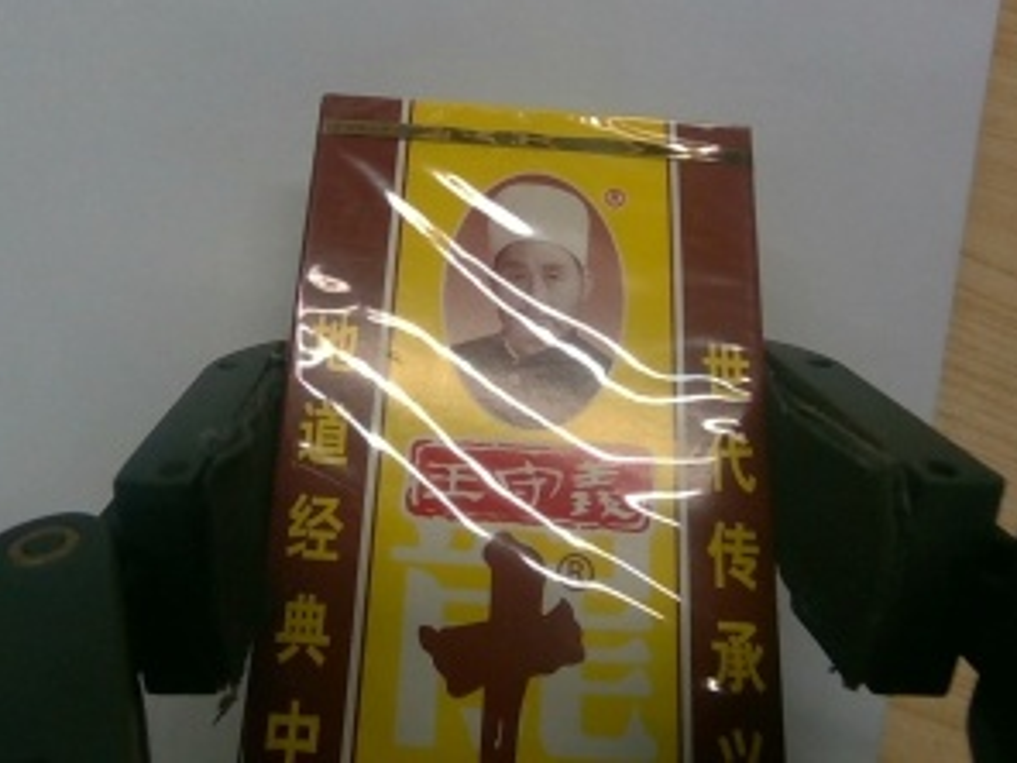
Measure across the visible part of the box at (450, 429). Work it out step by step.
Physical size ≈ 5.2 cm
Opposite edges: (283, 429), (761, 429)
Size in pixels = 761 − 283 = 478 px
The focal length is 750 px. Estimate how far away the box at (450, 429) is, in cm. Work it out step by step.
Depth = focal length × physical size / size in pixels = 750 × 5.2 / 478 = 8.2 cm
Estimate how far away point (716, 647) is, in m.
0.077
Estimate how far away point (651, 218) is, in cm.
8.7
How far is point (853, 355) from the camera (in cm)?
12.2
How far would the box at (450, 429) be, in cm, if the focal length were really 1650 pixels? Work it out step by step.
Depth = focal length × physical size / size in pixels = 1650 × 5.2 / 478 = 17.9 cm
